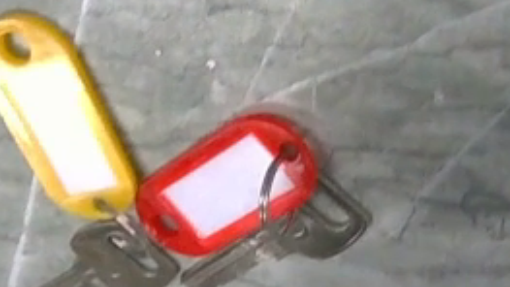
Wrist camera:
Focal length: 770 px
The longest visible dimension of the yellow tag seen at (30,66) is 47 mm.
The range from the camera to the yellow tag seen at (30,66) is 151 mm.
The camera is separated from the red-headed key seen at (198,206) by 166 mm.
